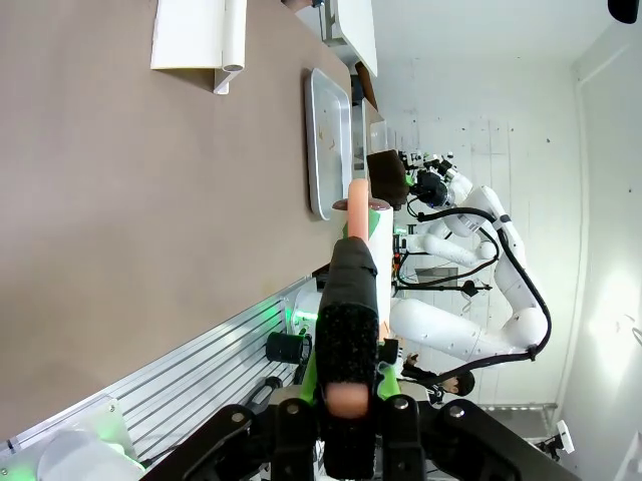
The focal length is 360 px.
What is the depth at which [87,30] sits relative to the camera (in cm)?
26.1

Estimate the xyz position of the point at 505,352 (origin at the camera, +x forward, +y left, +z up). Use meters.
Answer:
(0.853, -0.488, -0.282)

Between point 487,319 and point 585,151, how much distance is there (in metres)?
2.032

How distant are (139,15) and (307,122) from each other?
0.485 m

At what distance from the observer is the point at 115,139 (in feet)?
1.056

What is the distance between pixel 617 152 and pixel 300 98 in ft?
9.752

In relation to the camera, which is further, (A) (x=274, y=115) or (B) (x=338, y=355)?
(A) (x=274, y=115)

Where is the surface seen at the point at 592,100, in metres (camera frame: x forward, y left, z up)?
(2.501, -2.512, 1.349)

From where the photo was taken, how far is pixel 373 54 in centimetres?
152.3

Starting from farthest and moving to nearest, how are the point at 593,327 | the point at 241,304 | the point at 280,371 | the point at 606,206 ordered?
the point at 593,327 > the point at 606,206 > the point at 280,371 > the point at 241,304

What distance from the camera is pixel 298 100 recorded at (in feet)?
2.446

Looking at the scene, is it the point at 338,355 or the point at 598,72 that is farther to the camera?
the point at 598,72

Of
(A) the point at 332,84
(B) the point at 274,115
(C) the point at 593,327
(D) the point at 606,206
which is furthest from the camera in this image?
(C) the point at 593,327

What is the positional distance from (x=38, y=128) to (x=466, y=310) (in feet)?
12.572

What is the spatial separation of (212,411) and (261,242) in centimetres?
38.4

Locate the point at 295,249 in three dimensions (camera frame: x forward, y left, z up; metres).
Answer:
(0.752, 0.054, -0.006)

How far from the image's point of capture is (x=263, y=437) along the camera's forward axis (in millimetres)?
92

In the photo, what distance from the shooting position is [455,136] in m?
3.359

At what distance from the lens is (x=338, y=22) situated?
1.064m

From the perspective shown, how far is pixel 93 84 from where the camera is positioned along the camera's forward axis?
28.5cm

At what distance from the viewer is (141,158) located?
359mm

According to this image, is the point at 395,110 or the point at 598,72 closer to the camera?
the point at 598,72

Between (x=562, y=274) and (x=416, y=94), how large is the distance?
240.1 cm
